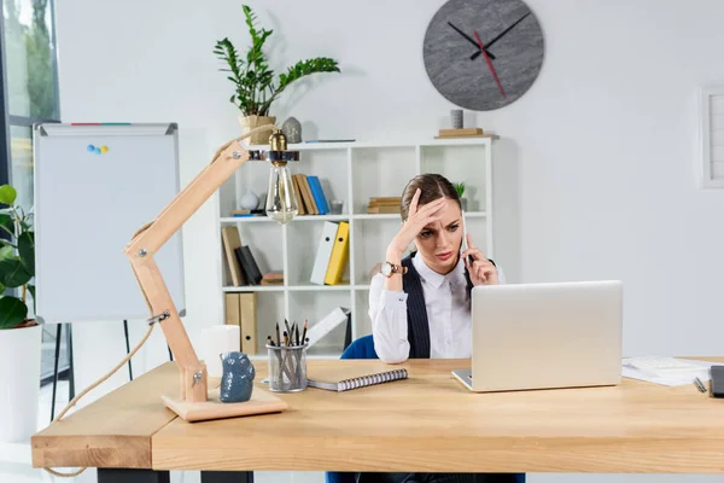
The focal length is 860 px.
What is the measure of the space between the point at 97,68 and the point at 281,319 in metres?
1.79

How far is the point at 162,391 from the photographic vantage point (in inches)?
87.0

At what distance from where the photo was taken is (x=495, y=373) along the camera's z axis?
2072mm

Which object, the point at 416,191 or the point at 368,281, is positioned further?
the point at 368,281

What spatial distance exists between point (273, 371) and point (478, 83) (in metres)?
2.84

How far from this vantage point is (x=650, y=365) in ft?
7.73

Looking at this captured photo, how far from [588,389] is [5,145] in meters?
4.26

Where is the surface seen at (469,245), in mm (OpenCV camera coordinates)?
(352, 14, 2805)

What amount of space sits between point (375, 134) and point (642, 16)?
1.54 metres

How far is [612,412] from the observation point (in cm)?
188

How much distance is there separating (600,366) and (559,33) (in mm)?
2876

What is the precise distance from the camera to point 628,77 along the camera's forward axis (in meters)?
4.57

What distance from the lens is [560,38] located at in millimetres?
4582

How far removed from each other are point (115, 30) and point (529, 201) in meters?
2.53

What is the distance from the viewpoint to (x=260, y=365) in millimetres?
2564

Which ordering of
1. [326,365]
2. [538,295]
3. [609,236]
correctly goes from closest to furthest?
[538,295]
[326,365]
[609,236]

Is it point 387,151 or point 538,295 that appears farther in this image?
point 387,151

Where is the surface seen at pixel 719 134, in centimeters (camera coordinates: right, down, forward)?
(188, -56, 453)

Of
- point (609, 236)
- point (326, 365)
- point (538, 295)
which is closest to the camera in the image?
point (538, 295)

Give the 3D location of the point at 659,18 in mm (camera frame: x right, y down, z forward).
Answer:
(1568, -1174, 4535)

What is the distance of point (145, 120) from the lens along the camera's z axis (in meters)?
4.91

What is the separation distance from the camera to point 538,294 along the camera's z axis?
2051mm

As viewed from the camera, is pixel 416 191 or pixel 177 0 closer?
pixel 416 191
